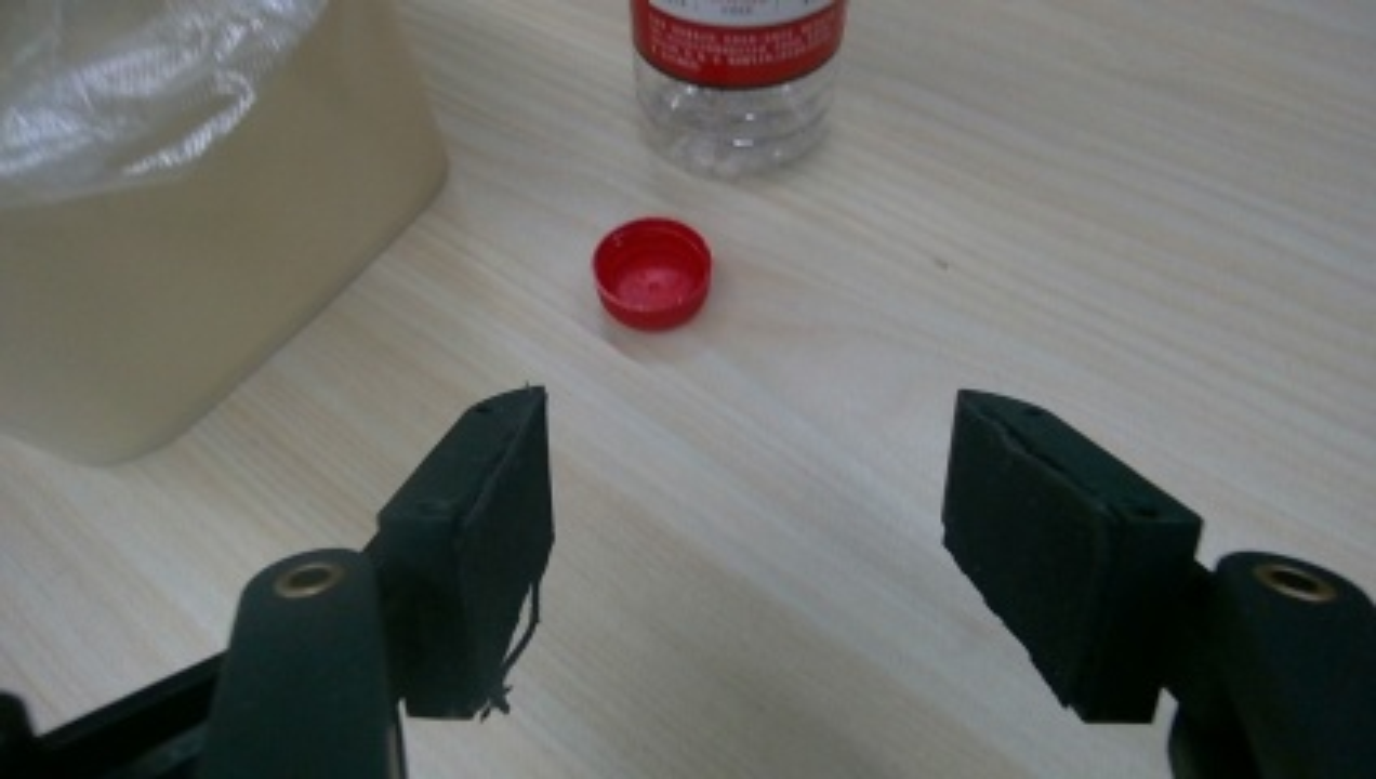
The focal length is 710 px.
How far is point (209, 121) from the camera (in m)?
0.125
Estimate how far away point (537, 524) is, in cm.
9.0
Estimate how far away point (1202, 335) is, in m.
0.192
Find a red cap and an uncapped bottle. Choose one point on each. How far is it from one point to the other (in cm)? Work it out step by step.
Red cap: at (650, 274), depth: about 20.4 cm
Uncapped bottle: at (738, 82), depth: about 18.9 cm
Gap across the image: about 5.5 cm
Depth gap = 20.4 - 18.9 = 1.5 cm
Straight-line distance = sqrt(gap across the image^2 + depth gap^2) = sqrt(5.5^2 + 1.5^2) = 5.7 cm
